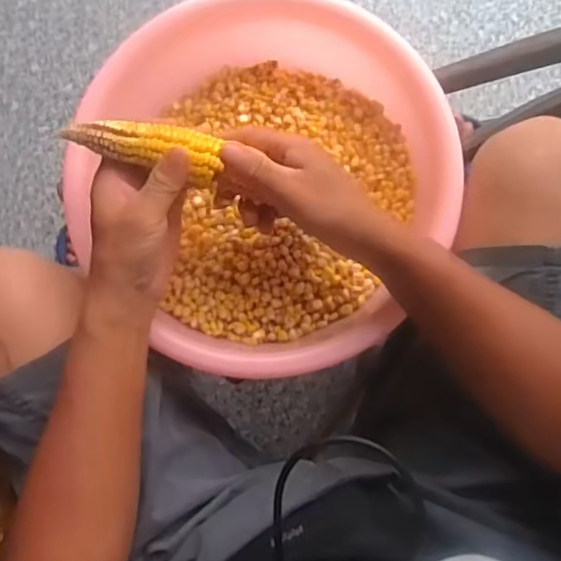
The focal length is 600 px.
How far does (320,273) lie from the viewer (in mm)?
529

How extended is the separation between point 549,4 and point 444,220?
2.218 feet

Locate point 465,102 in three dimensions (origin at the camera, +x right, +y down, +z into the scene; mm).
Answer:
(293, -282, 953)

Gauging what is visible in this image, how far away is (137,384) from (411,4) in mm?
785

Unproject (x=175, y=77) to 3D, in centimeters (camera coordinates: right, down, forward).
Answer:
(-9.8, -19.1, 55.6)

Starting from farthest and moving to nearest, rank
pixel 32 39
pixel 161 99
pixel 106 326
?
1. pixel 32 39
2. pixel 161 99
3. pixel 106 326

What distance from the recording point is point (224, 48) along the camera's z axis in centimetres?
56.7

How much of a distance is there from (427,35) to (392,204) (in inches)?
20.97

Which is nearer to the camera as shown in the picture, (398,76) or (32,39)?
(398,76)

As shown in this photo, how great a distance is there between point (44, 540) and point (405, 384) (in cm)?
31.0

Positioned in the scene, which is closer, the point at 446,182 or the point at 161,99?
the point at 446,182

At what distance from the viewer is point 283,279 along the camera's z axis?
1.741 feet

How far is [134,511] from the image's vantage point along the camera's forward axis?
0.445 meters

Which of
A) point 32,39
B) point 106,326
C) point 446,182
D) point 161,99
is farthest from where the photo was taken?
point 32,39

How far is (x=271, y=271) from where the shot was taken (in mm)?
530

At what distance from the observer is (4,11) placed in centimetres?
96.3

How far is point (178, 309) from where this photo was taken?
52.6 cm

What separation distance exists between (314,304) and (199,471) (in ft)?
0.564

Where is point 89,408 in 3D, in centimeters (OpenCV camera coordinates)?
(-13.4, 8.9, 42.4)

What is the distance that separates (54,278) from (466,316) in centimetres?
32.3

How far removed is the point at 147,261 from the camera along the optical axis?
1.446 feet

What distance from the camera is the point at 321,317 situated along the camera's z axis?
1.766ft
